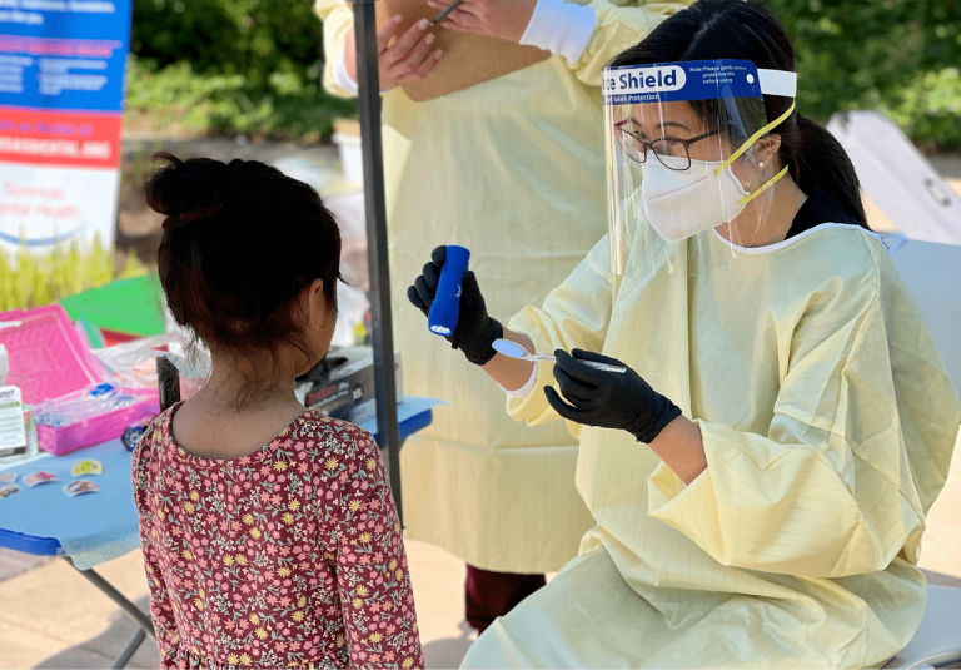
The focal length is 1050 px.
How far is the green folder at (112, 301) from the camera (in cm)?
278.7
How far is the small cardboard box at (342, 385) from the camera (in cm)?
188.2
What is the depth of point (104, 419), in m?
1.873
